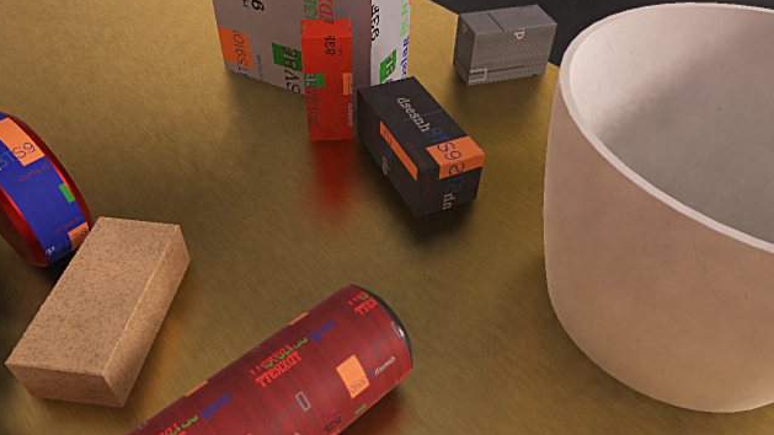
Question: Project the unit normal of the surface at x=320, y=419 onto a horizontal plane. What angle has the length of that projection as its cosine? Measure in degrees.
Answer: 27

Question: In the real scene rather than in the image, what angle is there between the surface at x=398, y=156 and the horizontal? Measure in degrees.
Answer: 90

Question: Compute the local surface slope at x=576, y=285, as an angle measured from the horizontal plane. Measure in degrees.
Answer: 78

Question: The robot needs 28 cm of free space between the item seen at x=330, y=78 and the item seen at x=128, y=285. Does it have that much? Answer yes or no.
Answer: No

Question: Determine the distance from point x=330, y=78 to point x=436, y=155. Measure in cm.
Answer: 9

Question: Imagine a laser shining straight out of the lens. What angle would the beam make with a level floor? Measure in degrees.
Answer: 45

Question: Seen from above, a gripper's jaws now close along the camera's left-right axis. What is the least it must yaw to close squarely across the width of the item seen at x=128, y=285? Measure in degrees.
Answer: 5

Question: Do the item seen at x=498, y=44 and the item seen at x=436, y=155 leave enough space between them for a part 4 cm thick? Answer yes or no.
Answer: Yes

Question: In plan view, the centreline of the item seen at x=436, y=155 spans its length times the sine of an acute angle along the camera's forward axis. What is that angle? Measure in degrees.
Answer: 65

